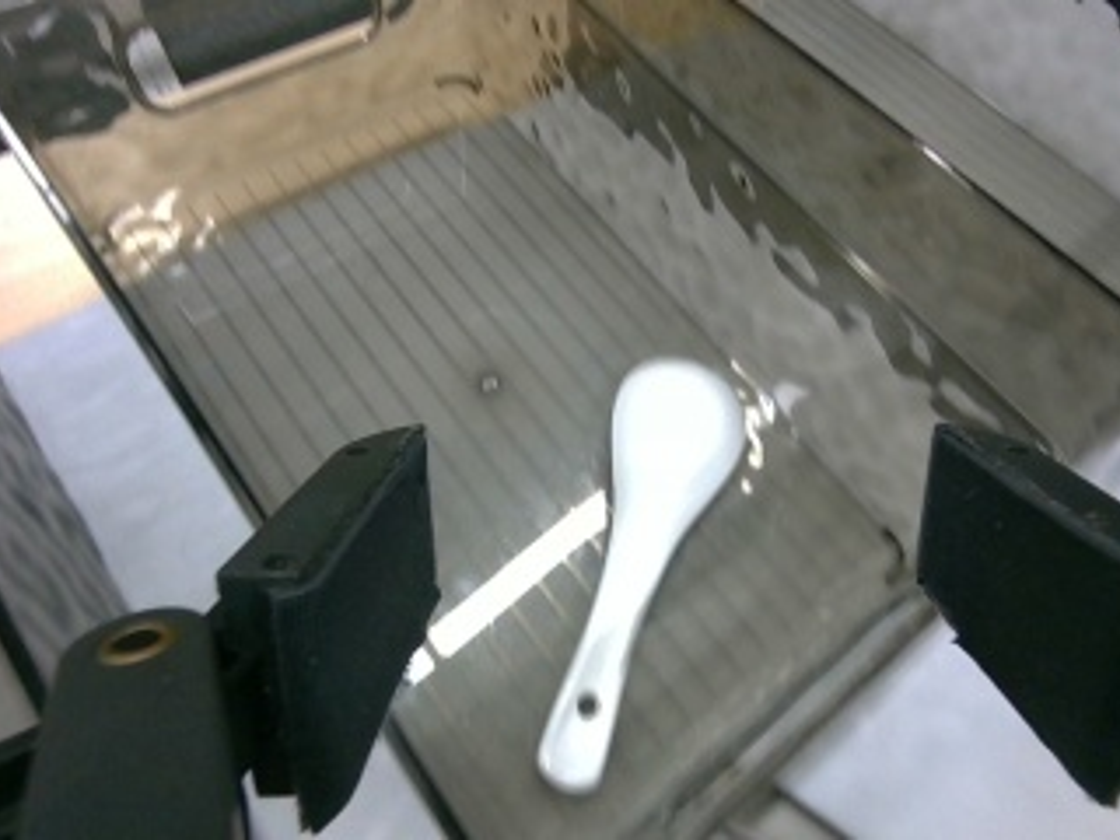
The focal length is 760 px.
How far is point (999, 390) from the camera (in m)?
0.25
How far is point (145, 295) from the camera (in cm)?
24.4
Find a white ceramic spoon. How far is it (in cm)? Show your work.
Location: (649, 533)
Edges: (600, 782), (693, 362)
Size in the image = sqrt((693 - 600)**2 + (782 - 362)**2) = 430 px
Actual size ~ 12.5 cm
Distance from the camera = focal length * actual size / size in the image = 760 * 12.5 / 430 = 22.1 cm
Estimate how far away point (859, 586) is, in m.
0.23
